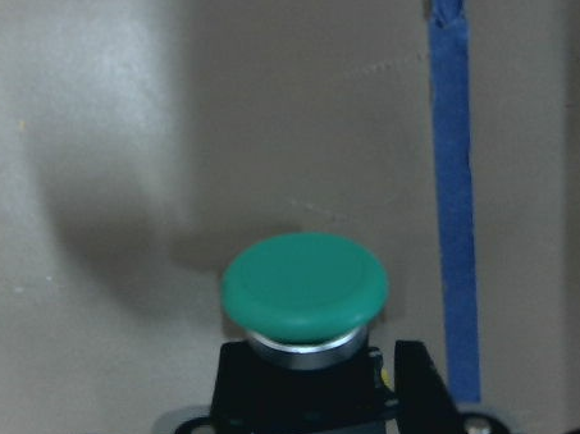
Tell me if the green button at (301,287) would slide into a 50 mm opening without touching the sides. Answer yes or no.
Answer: Yes.
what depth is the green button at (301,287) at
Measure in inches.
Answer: The estimated depth of the green button at (301,287) from the camera is 5 in.
